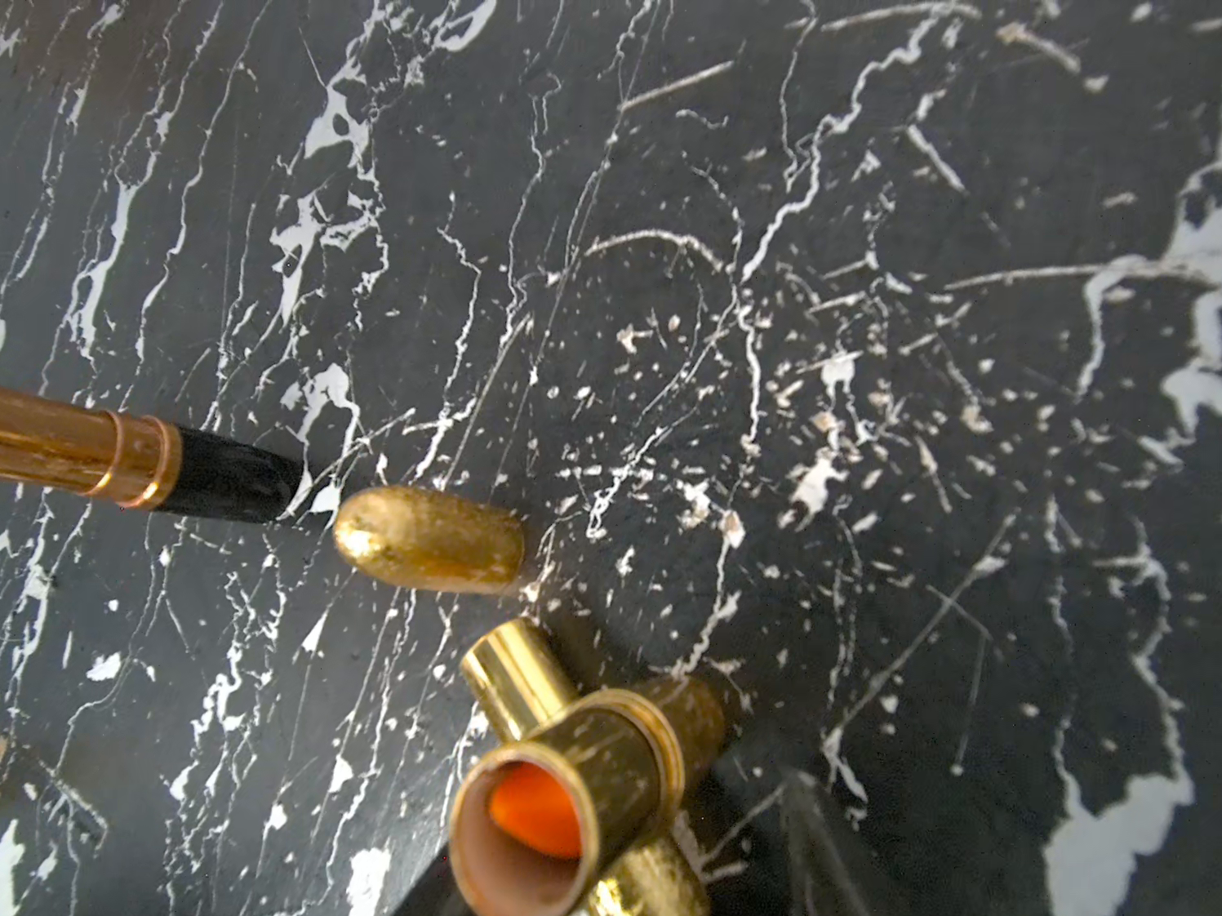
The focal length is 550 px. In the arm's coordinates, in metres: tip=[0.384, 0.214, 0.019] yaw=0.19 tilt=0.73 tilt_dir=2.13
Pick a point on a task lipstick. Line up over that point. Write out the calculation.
Task lipstick: at (548, 807)
Spot straight below the gripper: (672, 792)
Gap right in the picture ≈ -0.001 m
Gap up in the picture ≈ 0.010 m, ignoring height (the point only appears below the landing spot because of the viewpoint)
Picture right, in the arm's axes = (cos(yaw), sin(yaw)) = (cos(0.19), sin(0.19)) = (0.982, 0.189)
Picture up, in the arm's axes = (-sin(yaw), cos(yaw)) = (-0.189, 0.982)
Move = gap right × picture right + gap up × picture up = -0.001 × (0.982, 0.189) + 0.010 × (-0.189, 0.982) = (-0.003, 0.010) m
Target = tip + move = (0.384, 0.214) + (-0.003, 0.010) = (0.381, 0.224) m
Distance to move = √((-0.003)² + 0.010²) = 0.010 m
Lined up before moving (within 0.02 m)? 0.010 < 0.02, so yes
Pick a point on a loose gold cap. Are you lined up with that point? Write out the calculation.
Loose gold cap: at (429, 540)
Spot straight below the gripper: (672, 792)
Gap right in the picture ≈ -0.037 m
Gap up in the picture ≈ 0.043 m
Picture right, in the arm's axes = (cos(yaw), sin(yaw)) = (cos(0.19), sin(0.19)) = (0.982, 0.189)
Picture up, in the arm's axes = (-sin(yaw), cos(yaw)) = (-0.189, 0.982)
Move = gap right × picture right + gap up × picture up = -0.037 × (0.982, 0.189) + 0.043 × (-0.189, 0.982) = (-0.044, 0.035) m
Target = tip + move = (0.384, 0.214) + (-0.044, 0.035) = (0.340, 0.249) m
Distance to move = √((-0.044)² + 0.035²) = 0.056 m
Lined up (within 0.02 m)? 0.056 ≥ 0.02, so no
